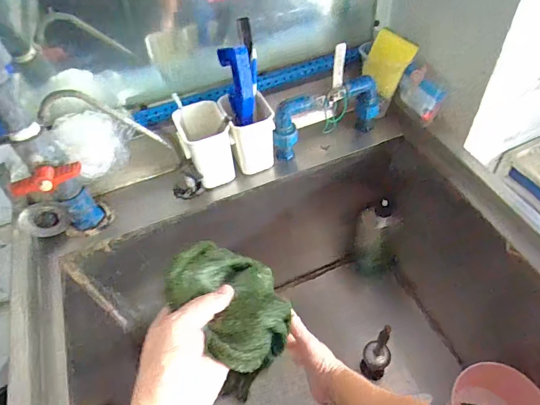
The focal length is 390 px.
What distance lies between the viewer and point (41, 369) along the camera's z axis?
499 mm

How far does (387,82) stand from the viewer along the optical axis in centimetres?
69.1

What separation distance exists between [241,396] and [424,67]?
23.56 inches

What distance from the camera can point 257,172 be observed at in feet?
2.26

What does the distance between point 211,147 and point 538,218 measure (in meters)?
0.49

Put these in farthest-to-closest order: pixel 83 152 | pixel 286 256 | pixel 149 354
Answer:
pixel 286 256, pixel 83 152, pixel 149 354

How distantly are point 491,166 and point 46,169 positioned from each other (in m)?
0.79

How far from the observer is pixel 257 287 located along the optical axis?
1.208 feet

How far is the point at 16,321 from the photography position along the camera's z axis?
0.51m

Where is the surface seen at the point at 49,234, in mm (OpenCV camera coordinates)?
(-342, 49, 633)

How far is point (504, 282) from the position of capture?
0.60 m

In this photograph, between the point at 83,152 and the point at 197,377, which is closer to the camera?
the point at 197,377

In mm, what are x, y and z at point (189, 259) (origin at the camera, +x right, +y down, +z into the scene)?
(-76, 55, 382)

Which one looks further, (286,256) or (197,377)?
(286,256)

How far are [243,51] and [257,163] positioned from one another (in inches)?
7.37

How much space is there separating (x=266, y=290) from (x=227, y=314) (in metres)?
0.05

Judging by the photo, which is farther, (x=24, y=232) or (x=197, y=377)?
(x=24, y=232)

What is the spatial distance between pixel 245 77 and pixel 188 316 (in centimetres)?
37.6

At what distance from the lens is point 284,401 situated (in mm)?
810

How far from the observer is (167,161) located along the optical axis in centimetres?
71.4

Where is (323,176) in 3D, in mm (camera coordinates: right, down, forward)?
(121, -58, 860)

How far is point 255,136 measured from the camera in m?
0.63

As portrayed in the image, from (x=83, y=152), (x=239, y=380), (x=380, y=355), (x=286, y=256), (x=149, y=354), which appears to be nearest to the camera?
(x=149, y=354)
